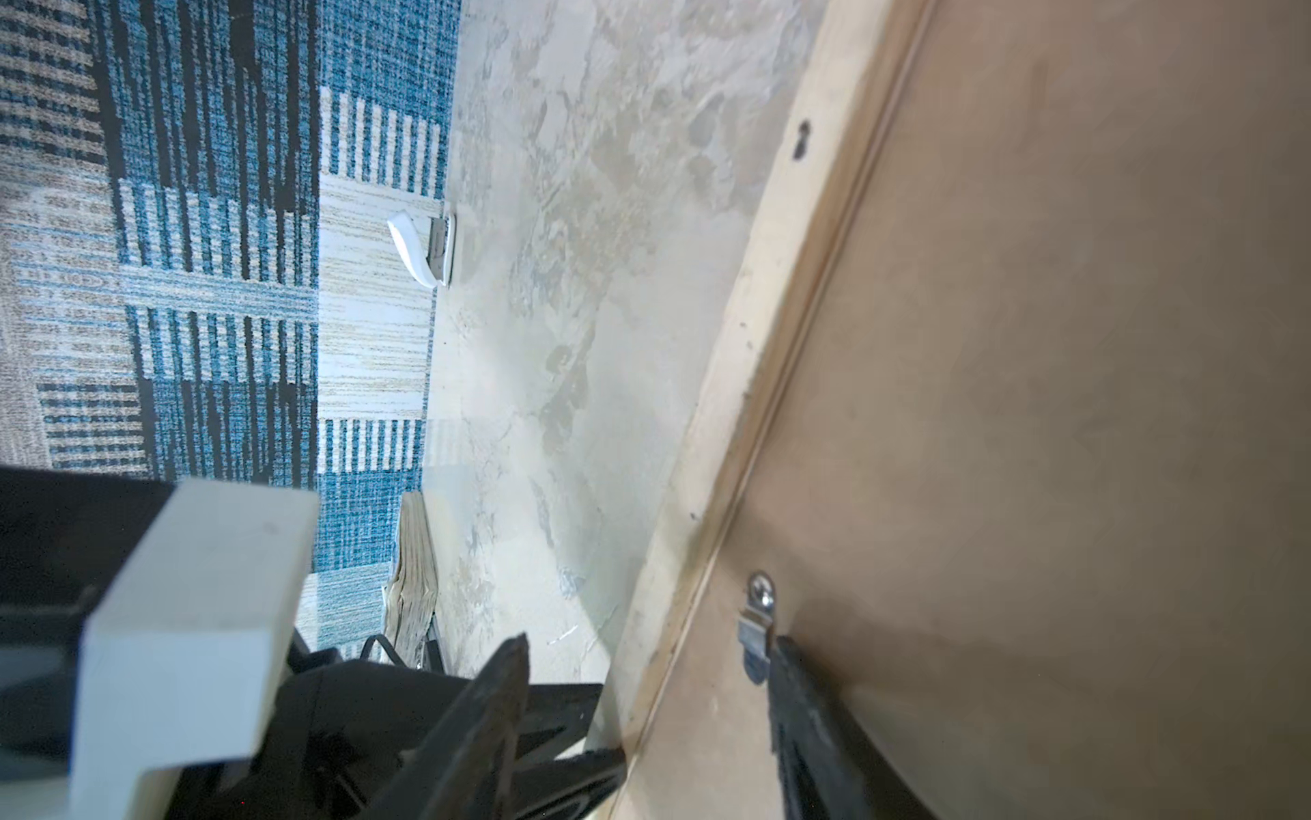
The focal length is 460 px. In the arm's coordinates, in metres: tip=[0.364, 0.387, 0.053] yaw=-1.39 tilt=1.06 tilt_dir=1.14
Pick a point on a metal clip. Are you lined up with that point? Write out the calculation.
Metal clip: at (756, 619)
Where the gripper would land if lowered straight down: (746, 632)
Offset right in the picture ≈ 0.004 m
Offset up in the picture ≈ 0.003 m
Picture right, in the arm's axes = (cos(yaw), sin(yaw)) = (cos(-1.39), sin(-1.39)) = (0.180, -0.984)
Picture up, in the arm's axes = (-sin(yaw), cos(yaw)) = (0.984, 0.180)
Move = offset right × picture right + offset up × picture up = 0.004 × (0.180, -0.984) + 0.003 × (0.984, 0.180) = (0.004, -0.003) m
New position = tip + move = (0.364, 0.387) + (0.004, -0.003) = (0.368, 0.384) m
Distance to move = √(0.004² + (-0.003)²) = 0.005 m
Lined up (within 0.02 m)? 0.005 < 0.02, so yes
